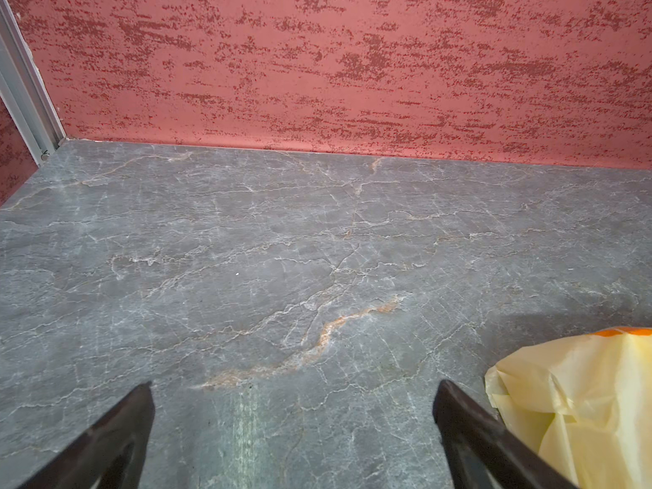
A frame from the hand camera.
how far the plastic bag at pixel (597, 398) from gripper fingers
[inches] Answer: 6.6 in
